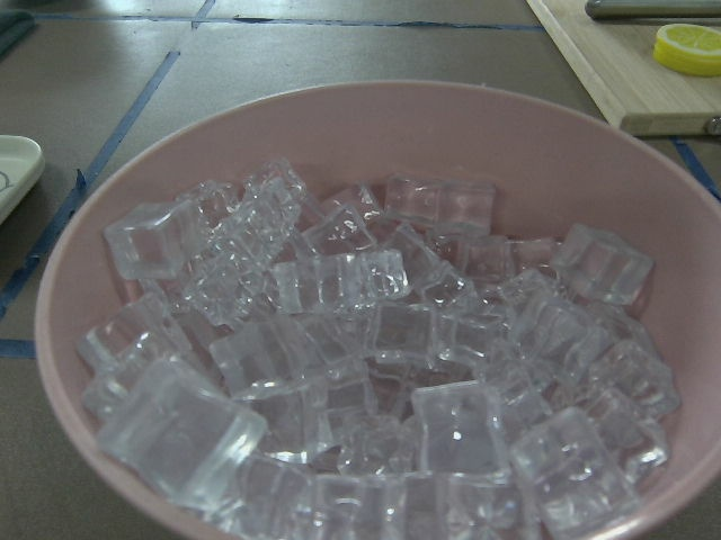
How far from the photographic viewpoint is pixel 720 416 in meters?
0.13

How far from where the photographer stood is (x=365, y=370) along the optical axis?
19.3 cm

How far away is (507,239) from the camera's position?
9.26 inches

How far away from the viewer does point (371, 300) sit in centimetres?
20.5

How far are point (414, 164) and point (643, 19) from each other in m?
0.38

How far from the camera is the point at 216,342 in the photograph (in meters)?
0.18

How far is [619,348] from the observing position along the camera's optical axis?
172 millimetres

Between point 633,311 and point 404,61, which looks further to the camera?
point 404,61

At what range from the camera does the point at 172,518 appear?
0.11 metres

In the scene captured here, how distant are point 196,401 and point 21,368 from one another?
0.16 meters

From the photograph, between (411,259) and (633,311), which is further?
(411,259)

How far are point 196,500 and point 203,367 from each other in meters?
0.07

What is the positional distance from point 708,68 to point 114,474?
1.542 feet

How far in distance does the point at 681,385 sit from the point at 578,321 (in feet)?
0.12

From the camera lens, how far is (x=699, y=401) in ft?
0.48

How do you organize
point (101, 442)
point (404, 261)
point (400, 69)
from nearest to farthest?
point (101, 442), point (404, 261), point (400, 69)

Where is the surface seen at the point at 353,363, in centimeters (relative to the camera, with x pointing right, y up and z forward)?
(-0.3, -3.3, 19.2)

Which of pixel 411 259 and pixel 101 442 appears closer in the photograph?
pixel 101 442

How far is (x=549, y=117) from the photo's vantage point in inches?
8.32

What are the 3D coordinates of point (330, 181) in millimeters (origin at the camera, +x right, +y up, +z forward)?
(-14, 42, 243)

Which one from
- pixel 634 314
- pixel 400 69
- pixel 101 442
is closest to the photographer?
pixel 101 442

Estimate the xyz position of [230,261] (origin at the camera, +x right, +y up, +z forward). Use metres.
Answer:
(-0.050, 0.004, 0.200)

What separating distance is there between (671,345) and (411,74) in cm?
33.3
